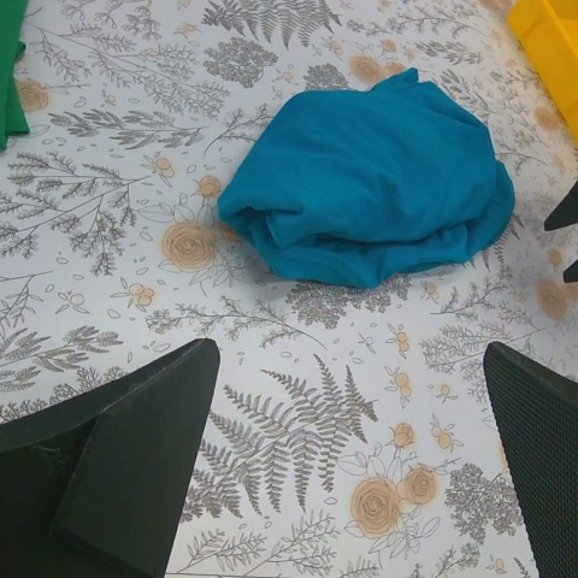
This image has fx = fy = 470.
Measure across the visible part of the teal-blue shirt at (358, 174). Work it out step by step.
True size ≈ 16.6 cm
Opposite edges: (336, 91), (387, 277)
Size in pixels = √((387 − 336)² + (277 − 91)²) = 193 px
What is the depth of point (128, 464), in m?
0.09
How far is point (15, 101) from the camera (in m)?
0.33
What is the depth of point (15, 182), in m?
0.32
